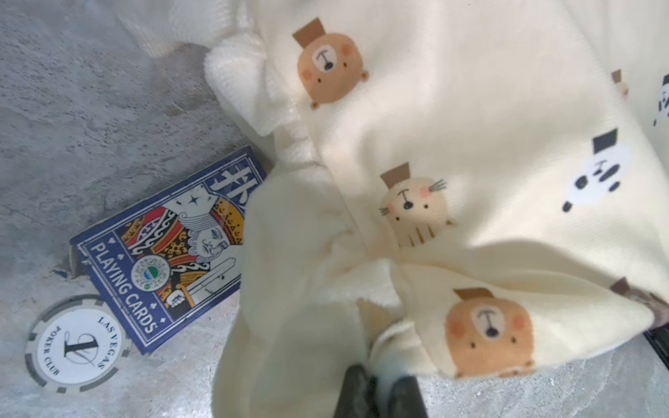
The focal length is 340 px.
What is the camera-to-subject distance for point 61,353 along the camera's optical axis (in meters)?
0.180

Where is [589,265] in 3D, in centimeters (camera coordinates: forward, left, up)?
(11.7, -9.3, -1.9)

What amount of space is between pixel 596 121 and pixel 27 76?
0.247m

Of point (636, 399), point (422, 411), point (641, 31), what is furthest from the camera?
point (636, 399)

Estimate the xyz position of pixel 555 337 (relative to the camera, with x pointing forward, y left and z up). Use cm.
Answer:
(9.9, -6.7, -3.6)

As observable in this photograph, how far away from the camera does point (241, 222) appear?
0.628 ft

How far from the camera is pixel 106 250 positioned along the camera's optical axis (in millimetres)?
171

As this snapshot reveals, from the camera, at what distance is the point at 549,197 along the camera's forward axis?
0.107m

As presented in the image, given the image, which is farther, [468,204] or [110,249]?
[110,249]

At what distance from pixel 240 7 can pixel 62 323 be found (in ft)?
0.522

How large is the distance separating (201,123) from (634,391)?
1.463 feet

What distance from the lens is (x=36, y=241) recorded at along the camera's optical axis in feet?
0.587

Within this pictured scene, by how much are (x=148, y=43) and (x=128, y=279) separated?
11.3 centimetres

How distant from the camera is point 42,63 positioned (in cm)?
18.0

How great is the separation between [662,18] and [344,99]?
202 mm

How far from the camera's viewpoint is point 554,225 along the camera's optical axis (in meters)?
0.112

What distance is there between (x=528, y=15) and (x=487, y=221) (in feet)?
0.206

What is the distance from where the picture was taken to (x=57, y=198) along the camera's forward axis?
18.1 centimetres

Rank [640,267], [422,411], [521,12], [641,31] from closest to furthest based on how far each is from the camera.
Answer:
[422,411]
[521,12]
[640,267]
[641,31]

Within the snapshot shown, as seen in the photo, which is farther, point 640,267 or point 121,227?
point 121,227

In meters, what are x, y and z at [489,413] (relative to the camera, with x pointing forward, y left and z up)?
(0.264, -0.121, -0.147)

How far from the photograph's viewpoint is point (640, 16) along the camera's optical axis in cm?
15.8

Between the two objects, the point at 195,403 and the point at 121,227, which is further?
the point at 195,403
